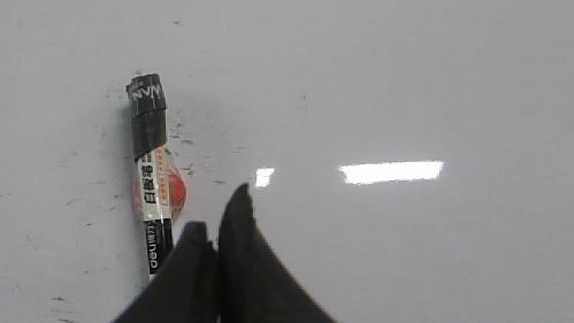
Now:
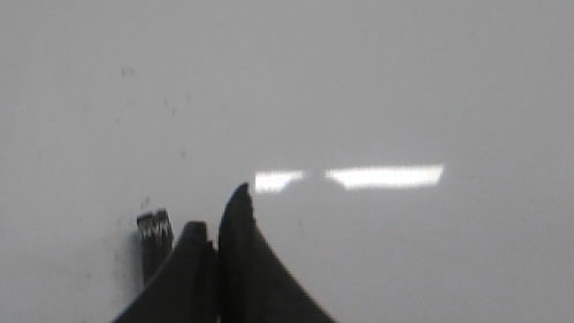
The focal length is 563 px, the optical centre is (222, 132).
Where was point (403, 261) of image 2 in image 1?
[417, 138]
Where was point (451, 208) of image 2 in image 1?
[469, 83]
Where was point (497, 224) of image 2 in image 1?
[519, 100]
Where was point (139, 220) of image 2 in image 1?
[129, 86]
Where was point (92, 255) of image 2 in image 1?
[78, 132]
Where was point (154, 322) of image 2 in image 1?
on the gripper
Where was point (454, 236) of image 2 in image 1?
[473, 112]
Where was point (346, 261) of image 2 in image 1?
[356, 139]
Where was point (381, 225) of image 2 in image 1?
[393, 101]
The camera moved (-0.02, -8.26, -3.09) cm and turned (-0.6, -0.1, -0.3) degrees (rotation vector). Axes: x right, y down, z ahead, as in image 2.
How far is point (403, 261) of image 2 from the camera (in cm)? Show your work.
Same point in image 1: (417, 138)
Lens distortion: small
With the camera's turn undone = (417, 138) rotated by (0.6, 0.1, 0.3) degrees = (418, 133)
Disparity in y = 133 - 261 = -128 px
Pixels from centre = 133 - 132 = 1 px
Depth = (focal length * move down - pixels from centre * move ahead) / disparity = (563 * (-8.26) - 1 * (-3.09)) / (-128) = (-4650.38 - (-3.09)) / (-128) = -4647.29 / (-128) = 36.3 cm
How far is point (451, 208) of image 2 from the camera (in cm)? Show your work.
Same point in image 1: (469, 83)
Lens distortion: small
With the camera's turn undone = (469, 83) rotated by (0.6, 0.1, 0.3) degrees = (471, 78)
Disparity in y = 78 - 208 = -130 px
Pixels from centre = 78 - 132 = -54 px
Depth = (focal length * move down - pixels from centre * move ahead) / disparity = (563 * (-8.26) - (-54) * (-3.09)) / (-130) = (-4650.38 - 166.86) / (-130) = -4817.24 / (-130) = 37.1 cm
